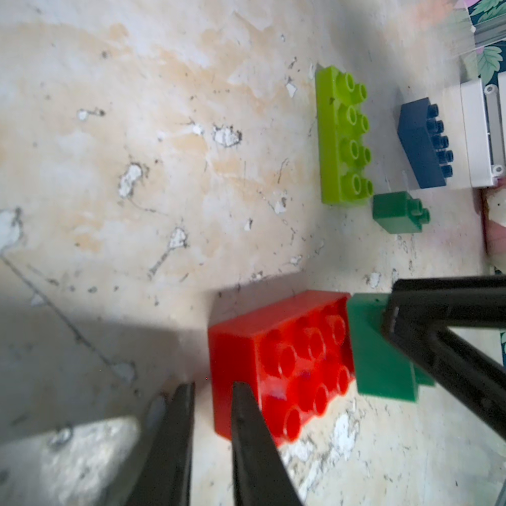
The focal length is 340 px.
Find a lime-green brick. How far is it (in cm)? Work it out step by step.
Pixel: (340, 95)
Edge pixels: (340, 71), (348, 204)
Size in pixels = √((348 - 340)² + (204 - 71)²) = 133 px
Real size ≈ 6.2 cm
Depth = focal length · real size / size in pixels = 340 · 6.2 / 133 = 15.8 cm
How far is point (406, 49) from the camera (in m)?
0.302
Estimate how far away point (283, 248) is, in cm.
13.9
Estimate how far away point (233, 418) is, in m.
0.078
